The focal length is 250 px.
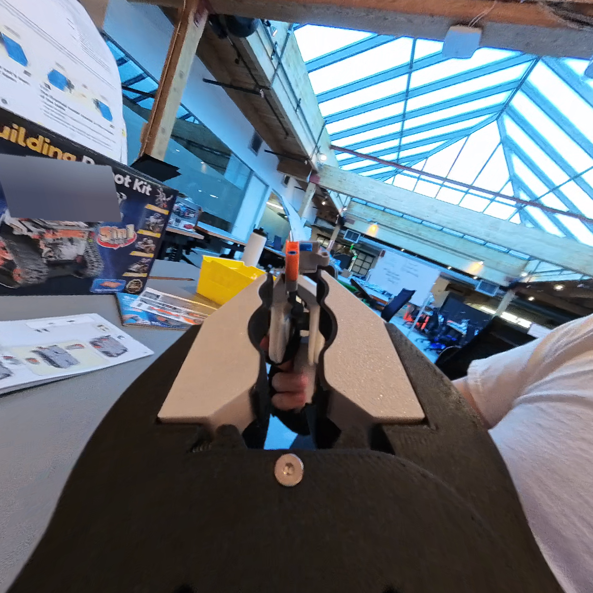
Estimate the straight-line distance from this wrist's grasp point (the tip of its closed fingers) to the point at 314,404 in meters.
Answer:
0.135

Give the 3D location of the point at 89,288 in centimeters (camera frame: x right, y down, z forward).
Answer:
(-34.9, -1.3, 41.9)

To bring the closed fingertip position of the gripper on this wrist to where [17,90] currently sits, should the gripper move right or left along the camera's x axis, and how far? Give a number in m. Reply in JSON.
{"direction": "left", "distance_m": 0.399}

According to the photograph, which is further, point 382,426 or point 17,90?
point 17,90

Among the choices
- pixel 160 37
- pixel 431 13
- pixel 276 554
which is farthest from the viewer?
pixel 160 37

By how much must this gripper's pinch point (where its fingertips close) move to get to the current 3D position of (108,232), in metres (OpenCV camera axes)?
(-0.303, -0.090, 0.249)

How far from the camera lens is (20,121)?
274 millimetres

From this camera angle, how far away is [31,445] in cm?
18.3

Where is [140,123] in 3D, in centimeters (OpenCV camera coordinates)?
(-240.2, -265.8, 382.1)

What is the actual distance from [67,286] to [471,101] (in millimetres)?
6471

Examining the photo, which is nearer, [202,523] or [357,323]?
[202,523]

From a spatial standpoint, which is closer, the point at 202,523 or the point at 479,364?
the point at 202,523

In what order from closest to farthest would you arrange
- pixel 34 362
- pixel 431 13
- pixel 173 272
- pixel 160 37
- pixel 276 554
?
pixel 276 554
pixel 34 362
pixel 173 272
pixel 431 13
pixel 160 37

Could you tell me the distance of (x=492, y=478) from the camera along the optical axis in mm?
52

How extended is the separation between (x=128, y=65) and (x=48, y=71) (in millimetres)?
4674

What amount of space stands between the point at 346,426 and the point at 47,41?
0.663 m

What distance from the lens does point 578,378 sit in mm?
234

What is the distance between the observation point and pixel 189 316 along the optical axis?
0.503 m

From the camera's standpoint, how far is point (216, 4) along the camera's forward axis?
8.239 feet

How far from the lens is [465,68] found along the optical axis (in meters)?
3.964

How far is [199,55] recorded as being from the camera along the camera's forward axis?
4051mm

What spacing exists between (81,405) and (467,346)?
122.5cm

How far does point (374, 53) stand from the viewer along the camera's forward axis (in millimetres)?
4001

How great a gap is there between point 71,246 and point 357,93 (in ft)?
20.023

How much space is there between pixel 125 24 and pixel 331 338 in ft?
16.442

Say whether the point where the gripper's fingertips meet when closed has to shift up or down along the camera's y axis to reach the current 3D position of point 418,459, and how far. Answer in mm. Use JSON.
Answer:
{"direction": "down", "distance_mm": 50}

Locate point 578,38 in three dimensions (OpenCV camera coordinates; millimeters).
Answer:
(1874, -1714, 1651)
